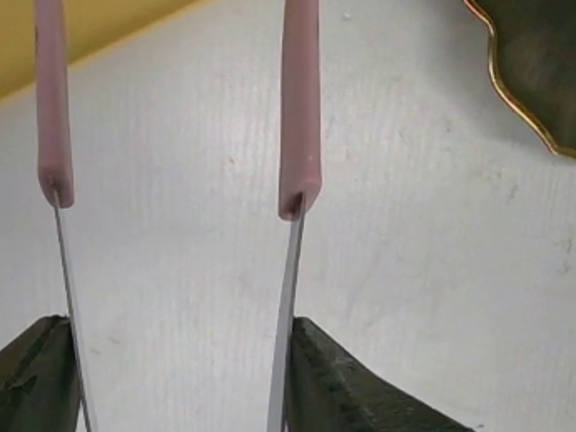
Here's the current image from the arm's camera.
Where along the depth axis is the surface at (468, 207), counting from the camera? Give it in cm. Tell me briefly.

The surface at (468, 207) appears at a camera distance of 37 centimeters.

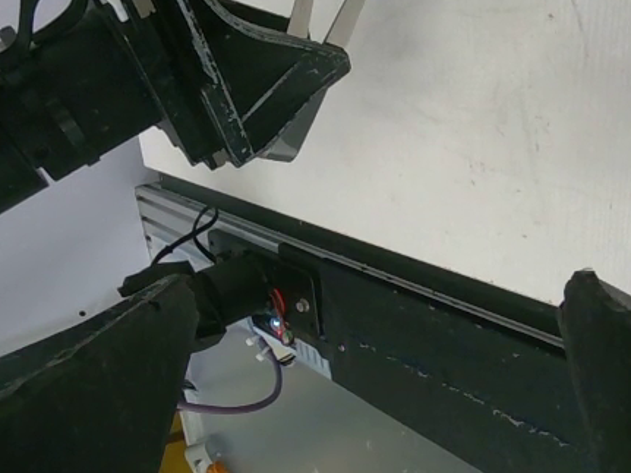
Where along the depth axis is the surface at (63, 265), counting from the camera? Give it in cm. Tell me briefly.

The surface at (63, 265) appears at a camera distance of 89 centimeters.

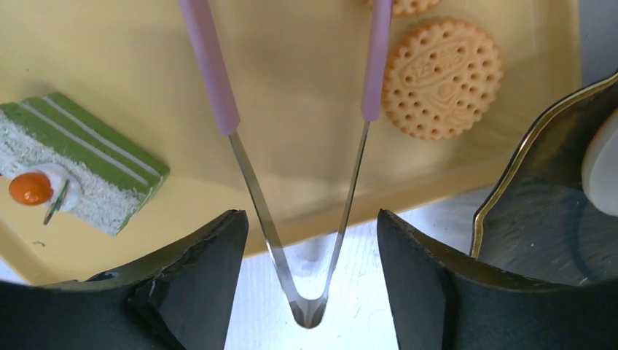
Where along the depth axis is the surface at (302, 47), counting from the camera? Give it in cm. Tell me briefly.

The surface at (302, 47) appears at a camera distance of 14 centimeters.

